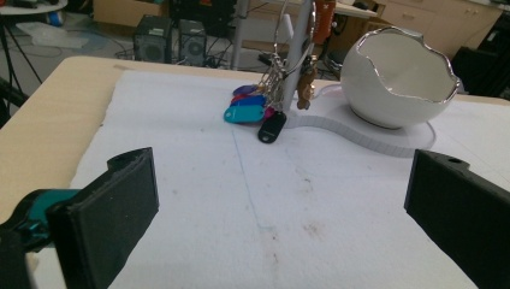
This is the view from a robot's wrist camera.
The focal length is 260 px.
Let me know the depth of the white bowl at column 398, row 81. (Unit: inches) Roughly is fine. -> 15 in.
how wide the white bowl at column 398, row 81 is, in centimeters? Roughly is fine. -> 12 cm.
